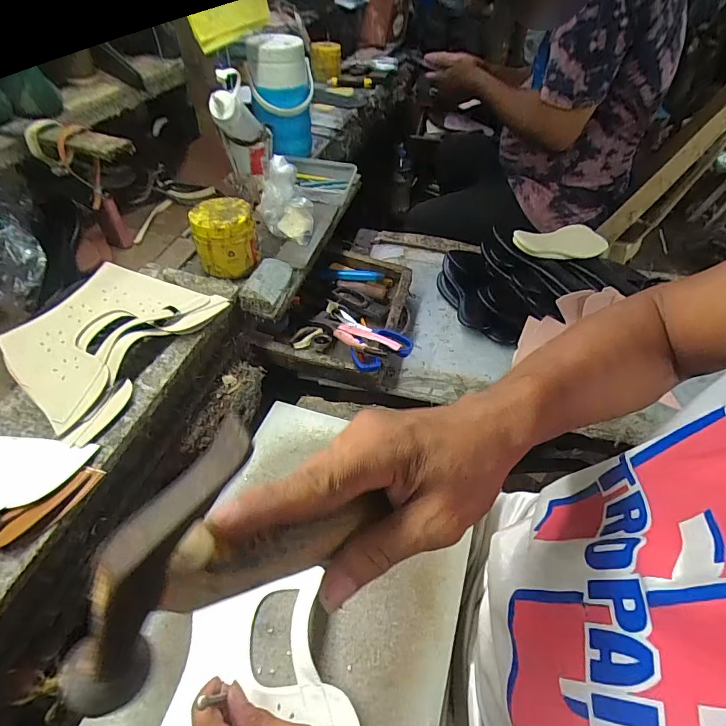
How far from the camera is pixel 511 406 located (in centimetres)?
26.7

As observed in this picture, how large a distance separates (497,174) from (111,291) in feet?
3.214

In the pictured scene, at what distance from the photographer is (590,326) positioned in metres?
0.346

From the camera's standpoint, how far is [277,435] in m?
0.526

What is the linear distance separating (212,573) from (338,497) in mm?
61

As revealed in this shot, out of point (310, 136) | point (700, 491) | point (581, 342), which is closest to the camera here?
point (700, 491)

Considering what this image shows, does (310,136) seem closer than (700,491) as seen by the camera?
No

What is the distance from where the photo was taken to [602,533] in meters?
0.315

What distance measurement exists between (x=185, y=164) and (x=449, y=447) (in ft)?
2.868

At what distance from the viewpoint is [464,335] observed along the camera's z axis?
0.807 metres

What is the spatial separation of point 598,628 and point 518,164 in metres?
1.083

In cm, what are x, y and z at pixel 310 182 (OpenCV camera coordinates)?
(-10.5, -36.4, 84.7)

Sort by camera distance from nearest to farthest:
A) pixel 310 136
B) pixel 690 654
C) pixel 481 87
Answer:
pixel 690 654, pixel 310 136, pixel 481 87

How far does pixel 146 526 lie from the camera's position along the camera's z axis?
0.502 feet

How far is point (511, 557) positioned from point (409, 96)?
1.509 metres

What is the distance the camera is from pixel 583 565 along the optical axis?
301 millimetres

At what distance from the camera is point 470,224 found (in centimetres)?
129.2

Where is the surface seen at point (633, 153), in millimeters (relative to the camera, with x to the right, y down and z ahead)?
(644, -497, 996)

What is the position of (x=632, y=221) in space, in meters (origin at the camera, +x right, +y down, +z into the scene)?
(0.688, -0.361, 1.070)

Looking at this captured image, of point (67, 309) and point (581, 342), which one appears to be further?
point (67, 309)

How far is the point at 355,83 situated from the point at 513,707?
1.440 meters

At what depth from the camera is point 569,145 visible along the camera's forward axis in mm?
946

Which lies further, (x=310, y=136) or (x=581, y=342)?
(x=310, y=136)
